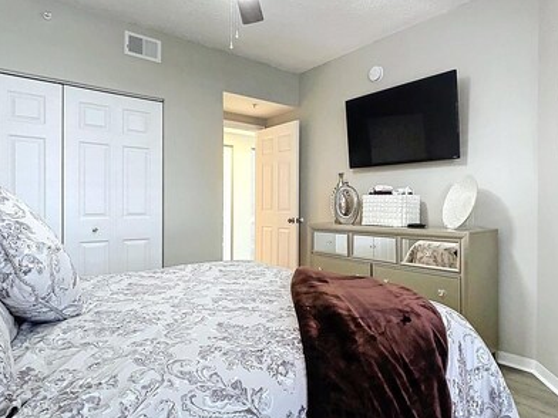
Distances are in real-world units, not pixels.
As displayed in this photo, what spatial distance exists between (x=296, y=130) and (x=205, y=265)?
239cm

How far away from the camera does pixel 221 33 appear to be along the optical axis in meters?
3.40

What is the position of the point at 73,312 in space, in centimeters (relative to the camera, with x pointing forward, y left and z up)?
(130, 67, -34)

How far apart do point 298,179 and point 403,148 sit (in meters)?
1.42

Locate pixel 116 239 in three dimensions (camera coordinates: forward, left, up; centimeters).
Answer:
(328, 135, -25)

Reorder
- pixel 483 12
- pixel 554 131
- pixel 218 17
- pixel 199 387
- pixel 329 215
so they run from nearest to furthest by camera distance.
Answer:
pixel 199 387 → pixel 554 131 → pixel 483 12 → pixel 218 17 → pixel 329 215

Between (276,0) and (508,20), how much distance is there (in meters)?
1.70

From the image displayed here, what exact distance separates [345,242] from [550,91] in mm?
1843

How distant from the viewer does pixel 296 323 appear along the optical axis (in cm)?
113

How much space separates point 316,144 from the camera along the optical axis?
13.7 ft

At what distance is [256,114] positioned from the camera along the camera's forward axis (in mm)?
4822

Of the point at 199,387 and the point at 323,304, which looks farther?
the point at 323,304

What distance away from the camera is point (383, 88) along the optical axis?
3.40m

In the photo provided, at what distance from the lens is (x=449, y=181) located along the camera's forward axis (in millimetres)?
2888

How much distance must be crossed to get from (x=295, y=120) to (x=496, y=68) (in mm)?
2351

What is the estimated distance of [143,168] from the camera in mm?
3405

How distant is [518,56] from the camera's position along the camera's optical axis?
241 centimetres

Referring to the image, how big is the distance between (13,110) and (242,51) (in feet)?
6.62

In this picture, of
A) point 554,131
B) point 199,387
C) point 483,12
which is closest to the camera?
point 199,387

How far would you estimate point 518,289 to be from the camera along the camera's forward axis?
2.43m

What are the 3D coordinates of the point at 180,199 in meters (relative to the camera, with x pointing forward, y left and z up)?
(3.61, 0.91, 0.09)

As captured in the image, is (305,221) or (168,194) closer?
(168,194)
